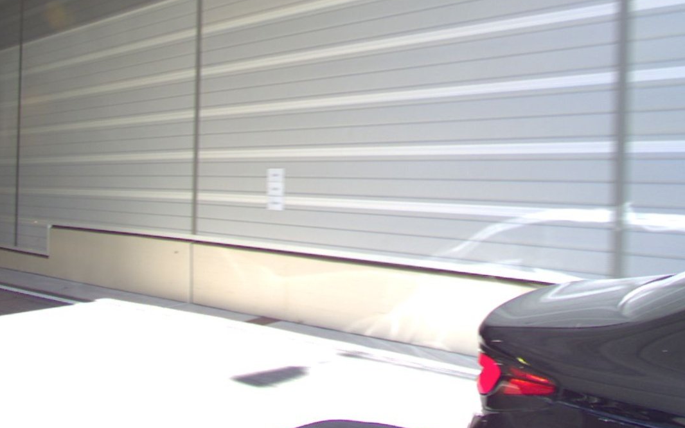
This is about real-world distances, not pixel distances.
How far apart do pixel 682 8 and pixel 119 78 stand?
7100mm

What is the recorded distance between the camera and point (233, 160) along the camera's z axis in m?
7.43

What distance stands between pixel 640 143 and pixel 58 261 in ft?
28.3

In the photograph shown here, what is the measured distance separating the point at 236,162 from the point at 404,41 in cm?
251

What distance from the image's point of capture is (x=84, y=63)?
9528 mm

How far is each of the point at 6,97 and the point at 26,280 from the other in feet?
11.4

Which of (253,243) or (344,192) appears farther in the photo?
(253,243)

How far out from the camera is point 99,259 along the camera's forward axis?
366 inches

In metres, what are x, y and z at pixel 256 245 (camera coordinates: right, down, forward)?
(-0.97, 0.34, 7.20)

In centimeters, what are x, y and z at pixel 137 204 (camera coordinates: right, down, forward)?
(-281, -13, 865)

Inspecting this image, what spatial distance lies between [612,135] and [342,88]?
261 cm

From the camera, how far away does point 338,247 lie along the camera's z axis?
255 inches

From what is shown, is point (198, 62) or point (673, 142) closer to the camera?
point (673, 142)

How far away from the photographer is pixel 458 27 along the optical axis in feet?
18.3

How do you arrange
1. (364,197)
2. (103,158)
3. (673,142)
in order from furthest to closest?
(103,158) → (364,197) → (673,142)

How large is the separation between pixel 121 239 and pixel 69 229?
1666mm

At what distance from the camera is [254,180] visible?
23.7 ft

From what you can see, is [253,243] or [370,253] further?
[253,243]

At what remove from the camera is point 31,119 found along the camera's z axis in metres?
10.6

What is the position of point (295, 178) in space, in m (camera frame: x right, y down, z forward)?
(-0.51, -0.36, 6.81)

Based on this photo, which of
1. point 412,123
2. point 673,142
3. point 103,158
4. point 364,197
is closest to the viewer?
point 673,142

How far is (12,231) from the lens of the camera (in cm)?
1108

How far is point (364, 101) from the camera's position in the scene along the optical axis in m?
6.23
